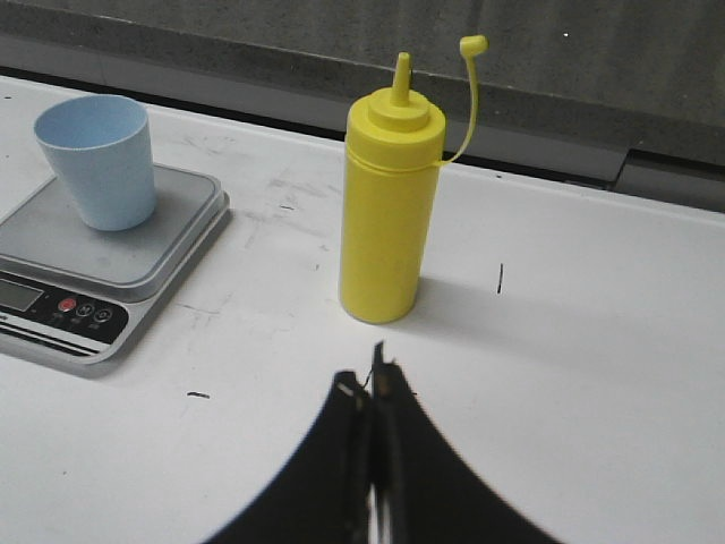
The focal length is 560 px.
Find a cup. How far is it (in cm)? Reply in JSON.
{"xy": [84, 136], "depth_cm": 42.7}
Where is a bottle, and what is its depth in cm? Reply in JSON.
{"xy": [397, 129], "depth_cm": 32.9}
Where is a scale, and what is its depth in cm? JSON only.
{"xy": [84, 289], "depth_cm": 41.1}
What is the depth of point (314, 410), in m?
0.377
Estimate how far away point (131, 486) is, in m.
0.333
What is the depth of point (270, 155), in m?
0.594
